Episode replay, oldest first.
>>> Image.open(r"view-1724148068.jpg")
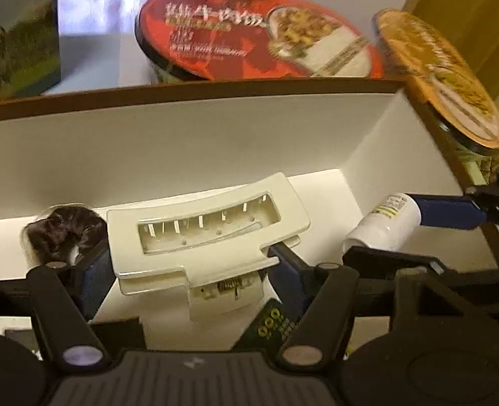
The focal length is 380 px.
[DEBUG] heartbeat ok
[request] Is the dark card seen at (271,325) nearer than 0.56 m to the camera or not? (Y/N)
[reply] Y
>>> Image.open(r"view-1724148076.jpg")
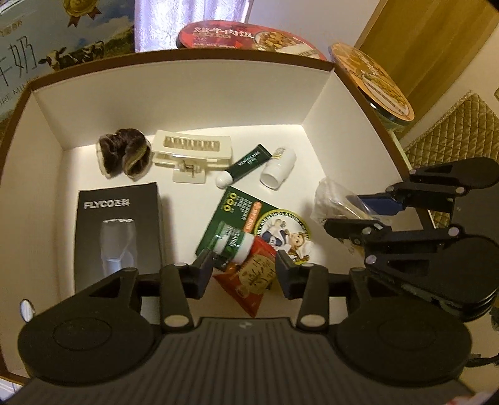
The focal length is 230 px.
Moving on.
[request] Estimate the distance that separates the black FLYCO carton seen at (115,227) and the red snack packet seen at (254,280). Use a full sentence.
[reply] The actual distance between the black FLYCO carton seen at (115,227) and the red snack packet seen at (254,280) is close to 0.124 m.
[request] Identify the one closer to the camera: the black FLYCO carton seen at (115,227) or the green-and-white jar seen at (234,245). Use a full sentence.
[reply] Of the black FLYCO carton seen at (115,227) and the green-and-white jar seen at (234,245), the camera is closer to the black FLYCO carton.
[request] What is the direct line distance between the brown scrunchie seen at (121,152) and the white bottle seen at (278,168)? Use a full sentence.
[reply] The vector from the brown scrunchie seen at (121,152) to the white bottle seen at (278,168) has a length of 0.169 m.
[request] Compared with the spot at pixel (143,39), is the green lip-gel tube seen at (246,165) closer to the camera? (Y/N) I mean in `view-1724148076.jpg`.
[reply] Y
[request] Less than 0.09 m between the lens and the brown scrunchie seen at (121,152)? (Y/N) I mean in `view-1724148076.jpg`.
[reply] N
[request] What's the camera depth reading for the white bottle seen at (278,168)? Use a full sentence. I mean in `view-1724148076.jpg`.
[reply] The distance from the camera to the white bottle seen at (278,168) comes out to 0.251 m.
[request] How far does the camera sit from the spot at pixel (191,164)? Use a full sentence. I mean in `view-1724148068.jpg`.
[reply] Seen from the camera, the spot at pixel (191,164) lies at a depth of 0.246 m.
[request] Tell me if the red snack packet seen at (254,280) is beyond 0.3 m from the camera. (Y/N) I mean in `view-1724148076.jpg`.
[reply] N
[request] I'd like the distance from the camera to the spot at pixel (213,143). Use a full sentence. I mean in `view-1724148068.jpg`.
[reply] The spot at pixel (213,143) sits 0.233 m from the camera.
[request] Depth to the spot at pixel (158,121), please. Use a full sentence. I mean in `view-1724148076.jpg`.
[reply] The camera is separated from the spot at pixel (158,121) by 0.243 m.
